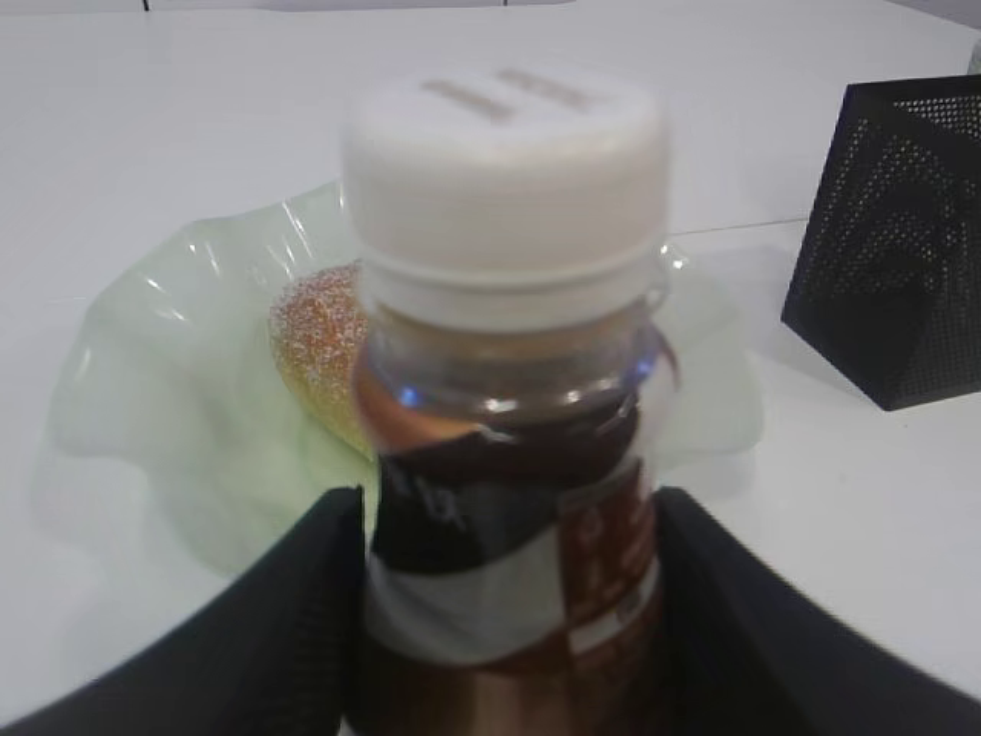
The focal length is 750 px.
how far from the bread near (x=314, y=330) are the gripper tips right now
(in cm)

13.7 centimeters away.

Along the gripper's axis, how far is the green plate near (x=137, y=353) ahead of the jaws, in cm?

13.0 centimeters forward.

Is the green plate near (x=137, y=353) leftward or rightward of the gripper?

Left, I think.

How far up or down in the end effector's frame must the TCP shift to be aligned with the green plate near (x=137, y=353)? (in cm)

Move the gripper 2.0 centimeters down.

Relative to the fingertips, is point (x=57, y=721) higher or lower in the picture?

In the picture, point (x=57, y=721) appears lower than the fingertips.

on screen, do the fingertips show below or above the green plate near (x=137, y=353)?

In the picture, the fingertips are below the green plate near (x=137, y=353).

